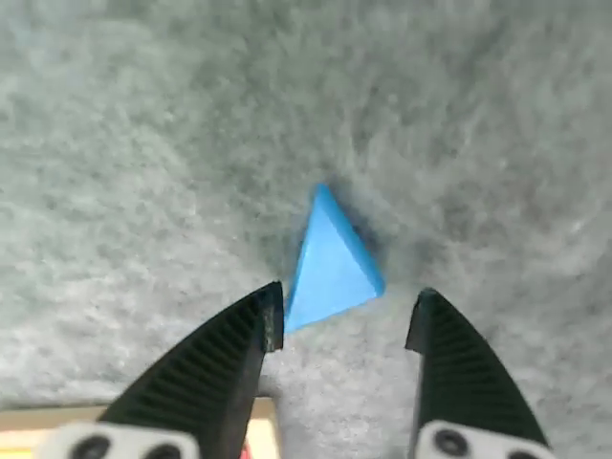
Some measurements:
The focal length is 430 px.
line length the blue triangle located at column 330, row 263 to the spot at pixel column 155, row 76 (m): 0.061
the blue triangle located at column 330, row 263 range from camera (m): 0.114
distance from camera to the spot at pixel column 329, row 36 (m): 0.092
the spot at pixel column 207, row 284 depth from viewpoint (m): 0.127
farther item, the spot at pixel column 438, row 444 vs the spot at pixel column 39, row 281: spot at pixel column 39, row 281
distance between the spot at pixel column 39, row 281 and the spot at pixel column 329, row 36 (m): 0.106
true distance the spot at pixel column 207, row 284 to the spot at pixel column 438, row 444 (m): 0.077
